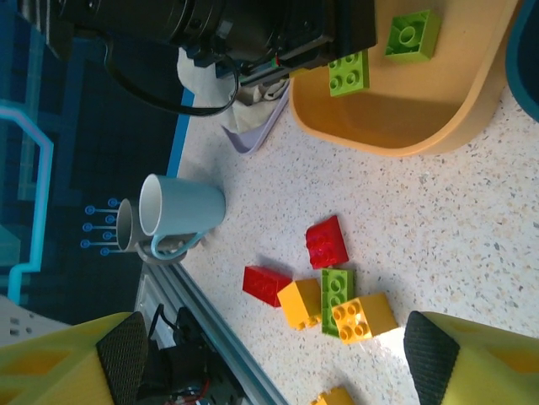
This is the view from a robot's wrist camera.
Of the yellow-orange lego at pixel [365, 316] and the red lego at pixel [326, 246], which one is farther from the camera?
The red lego, I'd say.

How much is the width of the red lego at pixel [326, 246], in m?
Maybe 0.035 m.

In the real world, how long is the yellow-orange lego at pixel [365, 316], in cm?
Around 4.6 cm long.

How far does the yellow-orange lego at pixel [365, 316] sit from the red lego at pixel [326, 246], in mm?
79 mm or so.

